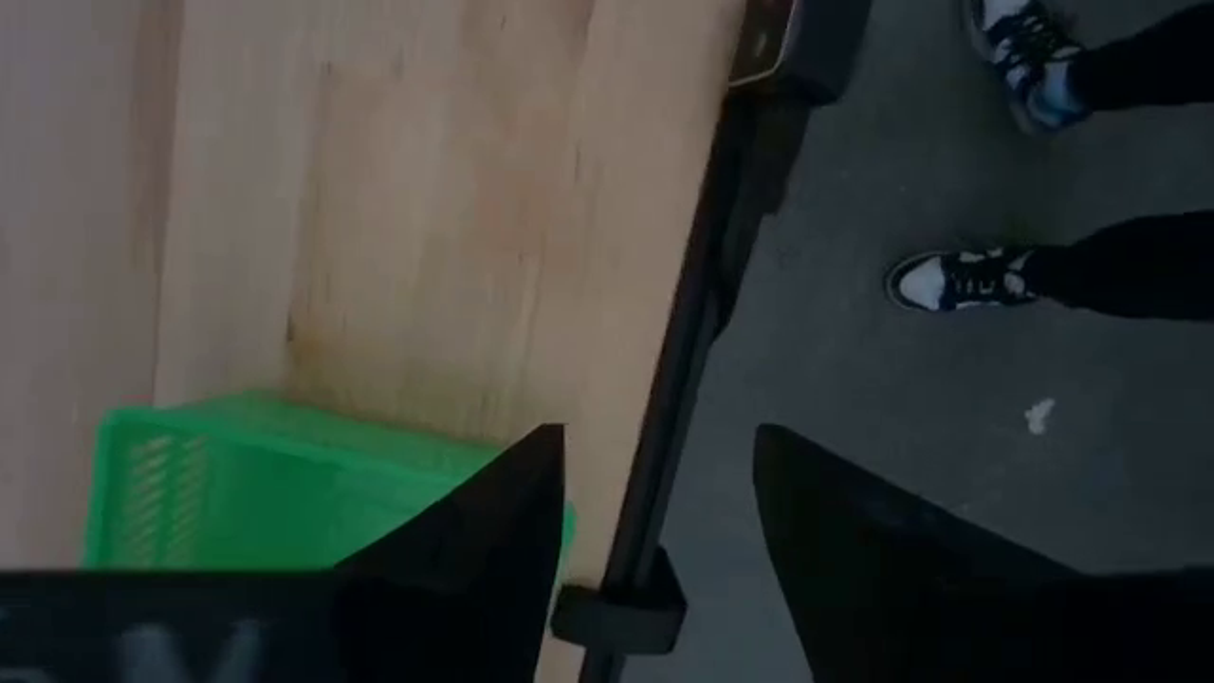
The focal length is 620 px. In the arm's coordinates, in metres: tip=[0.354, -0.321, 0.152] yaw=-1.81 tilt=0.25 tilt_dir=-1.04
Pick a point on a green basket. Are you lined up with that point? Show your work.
Green basket: pixel (247, 482)
Going straight down, the gripper lands at: (572, 329)
Offset right in the picture ≈ -0.136 m
Offset up in the picture ≈ -0.061 m
Picture right, in the arm's axes = (cos(yaw), sin(yaw)) = (cos(-1.81), sin(-1.81)) = (-0.237, -0.972)
Picture up, in the arm's axes = (-sin(yaw), cos(yaw)) = (0.972, -0.237)
Move = offset right * picture right + offset up * picture up = -0.136 * (-0.237, -0.972) + (-0.061) * (0.972, -0.237) = (-0.027, 0.147) m
New position = tip + move = (0.354, -0.321) + (-0.027, 0.147) = (0.327, -0.174) m
Distance to move = sqrt((-0.027)^2 + 0.147^2) = 0.149 m
Lined up (within 0.02 m)? 0.149 >= 0.02, so no
